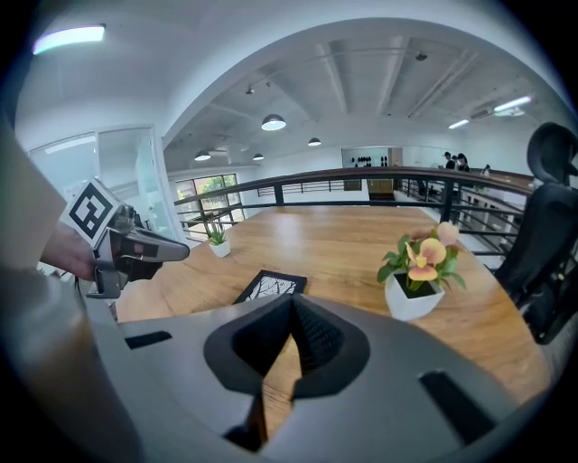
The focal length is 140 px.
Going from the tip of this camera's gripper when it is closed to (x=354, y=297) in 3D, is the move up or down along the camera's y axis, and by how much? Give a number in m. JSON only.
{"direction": "down", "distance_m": 0.073}

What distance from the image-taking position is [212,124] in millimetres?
3221

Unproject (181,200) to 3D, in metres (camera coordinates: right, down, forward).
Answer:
(-1.741, -0.442, 1.819)

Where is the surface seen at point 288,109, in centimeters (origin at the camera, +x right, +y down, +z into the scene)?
(-8.0, -378.4, 357.2)

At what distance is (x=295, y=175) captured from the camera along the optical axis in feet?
3.220

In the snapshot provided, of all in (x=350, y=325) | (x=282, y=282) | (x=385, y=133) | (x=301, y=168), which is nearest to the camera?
(x=350, y=325)

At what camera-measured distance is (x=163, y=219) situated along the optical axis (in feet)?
6.456

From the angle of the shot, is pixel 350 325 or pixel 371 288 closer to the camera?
pixel 350 325

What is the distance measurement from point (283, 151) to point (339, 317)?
6.673m

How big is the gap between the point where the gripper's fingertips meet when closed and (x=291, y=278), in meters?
0.181

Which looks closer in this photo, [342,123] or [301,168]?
[342,123]

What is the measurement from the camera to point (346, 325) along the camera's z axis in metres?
0.060

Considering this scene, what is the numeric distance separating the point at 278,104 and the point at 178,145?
3310 millimetres

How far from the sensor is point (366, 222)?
523 millimetres

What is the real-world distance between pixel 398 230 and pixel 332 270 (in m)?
0.336

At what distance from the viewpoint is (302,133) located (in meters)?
4.970

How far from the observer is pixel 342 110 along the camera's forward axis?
3773 mm

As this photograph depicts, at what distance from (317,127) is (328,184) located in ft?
7.741

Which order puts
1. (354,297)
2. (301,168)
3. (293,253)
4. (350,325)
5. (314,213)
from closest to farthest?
1. (350,325)
2. (354,297)
3. (293,253)
4. (314,213)
5. (301,168)

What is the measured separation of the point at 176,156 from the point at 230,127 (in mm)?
2001

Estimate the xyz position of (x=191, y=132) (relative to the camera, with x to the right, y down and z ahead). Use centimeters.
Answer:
(-307.1, -293.3, 311.9)

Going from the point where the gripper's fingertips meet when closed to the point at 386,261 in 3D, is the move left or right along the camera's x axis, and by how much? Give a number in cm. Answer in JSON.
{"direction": "right", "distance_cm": 23.8}

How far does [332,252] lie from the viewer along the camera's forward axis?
1.190 feet

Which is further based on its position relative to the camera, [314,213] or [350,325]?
[314,213]

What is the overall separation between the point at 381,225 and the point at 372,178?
46.4 centimetres

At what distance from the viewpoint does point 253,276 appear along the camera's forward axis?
31.2 cm

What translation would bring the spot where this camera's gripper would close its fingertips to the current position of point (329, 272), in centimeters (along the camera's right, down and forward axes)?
(9.3, 4.8, 18.7)
